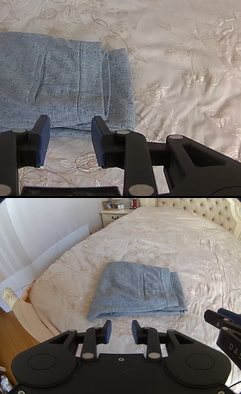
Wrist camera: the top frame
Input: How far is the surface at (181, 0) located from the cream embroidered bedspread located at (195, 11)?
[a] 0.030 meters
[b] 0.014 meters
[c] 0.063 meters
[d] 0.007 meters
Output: [c]
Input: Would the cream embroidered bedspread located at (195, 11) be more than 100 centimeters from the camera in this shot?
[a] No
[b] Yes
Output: [a]
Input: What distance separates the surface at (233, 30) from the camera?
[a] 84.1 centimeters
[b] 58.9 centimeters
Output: [b]
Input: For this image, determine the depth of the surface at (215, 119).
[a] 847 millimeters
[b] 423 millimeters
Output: [b]
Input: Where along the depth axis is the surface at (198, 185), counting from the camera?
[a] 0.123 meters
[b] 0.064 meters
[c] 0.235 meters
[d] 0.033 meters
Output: [b]
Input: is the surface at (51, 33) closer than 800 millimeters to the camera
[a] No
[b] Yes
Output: [b]
